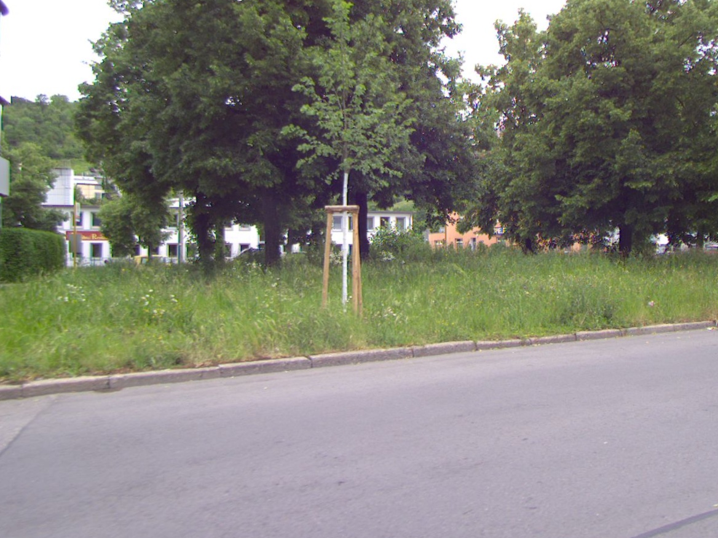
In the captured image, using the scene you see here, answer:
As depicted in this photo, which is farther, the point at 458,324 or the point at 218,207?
the point at 218,207

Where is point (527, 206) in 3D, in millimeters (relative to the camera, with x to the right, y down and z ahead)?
(7404, -2647, 26078)

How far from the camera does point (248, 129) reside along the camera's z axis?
16.4 meters

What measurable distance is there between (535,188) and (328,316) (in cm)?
2028

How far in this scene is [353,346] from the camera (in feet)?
25.1

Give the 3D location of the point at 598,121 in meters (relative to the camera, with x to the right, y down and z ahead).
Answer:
(9.16, -5.42, 22.37)

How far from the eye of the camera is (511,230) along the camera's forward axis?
30.3 meters

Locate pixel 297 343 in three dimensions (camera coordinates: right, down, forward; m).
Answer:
(-0.75, 0.88, 7.61)

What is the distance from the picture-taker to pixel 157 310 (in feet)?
30.8

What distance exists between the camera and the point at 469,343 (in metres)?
8.39

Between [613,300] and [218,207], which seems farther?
[218,207]

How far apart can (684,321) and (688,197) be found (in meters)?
15.7

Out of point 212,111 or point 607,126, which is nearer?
point 212,111

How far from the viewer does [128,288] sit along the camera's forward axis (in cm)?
1039

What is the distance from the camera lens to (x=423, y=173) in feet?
62.0

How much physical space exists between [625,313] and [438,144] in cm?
1022

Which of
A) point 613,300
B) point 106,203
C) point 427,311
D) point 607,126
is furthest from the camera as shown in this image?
point 106,203

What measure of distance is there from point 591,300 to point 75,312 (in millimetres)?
8522

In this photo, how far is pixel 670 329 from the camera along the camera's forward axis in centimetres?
994

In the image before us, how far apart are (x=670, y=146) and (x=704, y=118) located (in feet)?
10.3

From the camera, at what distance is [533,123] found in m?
27.3

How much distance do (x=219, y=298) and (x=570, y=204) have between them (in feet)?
57.0

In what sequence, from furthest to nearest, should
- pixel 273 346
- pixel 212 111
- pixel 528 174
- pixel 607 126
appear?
pixel 528 174 > pixel 607 126 > pixel 212 111 > pixel 273 346
